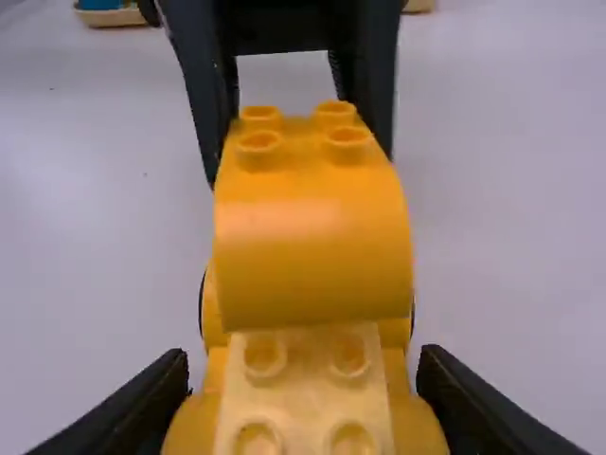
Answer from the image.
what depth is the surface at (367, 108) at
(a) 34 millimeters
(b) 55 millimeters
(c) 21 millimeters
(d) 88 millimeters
(d)
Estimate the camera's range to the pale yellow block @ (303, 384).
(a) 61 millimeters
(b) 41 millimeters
(a)
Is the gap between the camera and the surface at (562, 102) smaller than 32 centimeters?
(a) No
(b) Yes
(b)
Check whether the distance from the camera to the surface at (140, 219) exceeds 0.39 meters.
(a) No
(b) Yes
(a)
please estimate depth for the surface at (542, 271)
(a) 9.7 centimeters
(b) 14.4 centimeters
(b)
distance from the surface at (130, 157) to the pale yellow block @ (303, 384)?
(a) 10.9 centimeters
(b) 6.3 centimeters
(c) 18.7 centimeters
(c)
